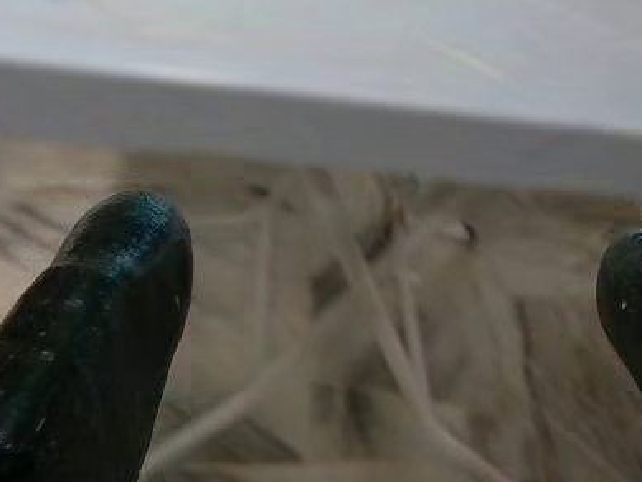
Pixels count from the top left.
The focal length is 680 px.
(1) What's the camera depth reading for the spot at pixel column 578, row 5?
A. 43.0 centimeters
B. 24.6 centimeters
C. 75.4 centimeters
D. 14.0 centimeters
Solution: A. 43.0 centimeters
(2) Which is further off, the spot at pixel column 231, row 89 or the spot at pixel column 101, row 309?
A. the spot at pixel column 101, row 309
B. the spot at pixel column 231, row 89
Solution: B. the spot at pixel column 231, row 89
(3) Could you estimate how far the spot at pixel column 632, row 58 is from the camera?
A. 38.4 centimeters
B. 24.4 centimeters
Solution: A. 38.4 centimeters
